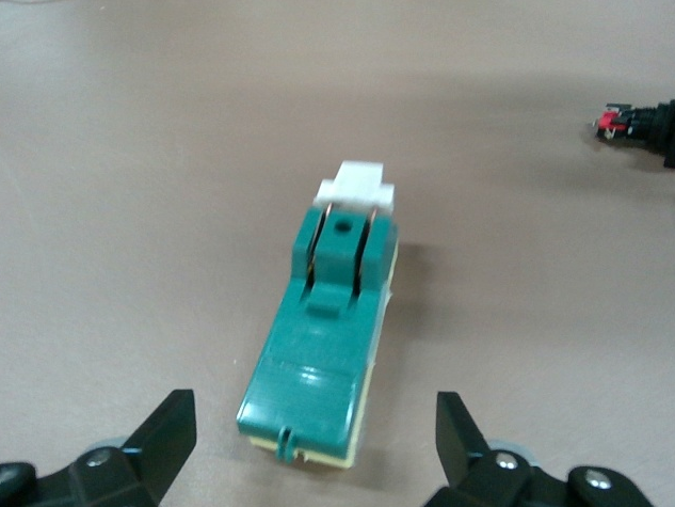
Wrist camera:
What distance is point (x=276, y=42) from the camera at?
approximately 45.9 cm
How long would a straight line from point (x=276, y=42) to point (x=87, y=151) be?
approximately 23.5 cm
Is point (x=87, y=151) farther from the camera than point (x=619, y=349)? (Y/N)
Y
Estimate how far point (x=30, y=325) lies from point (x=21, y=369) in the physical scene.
approximately 2.8 cm
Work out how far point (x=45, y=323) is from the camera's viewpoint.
approximately 23.0 cm
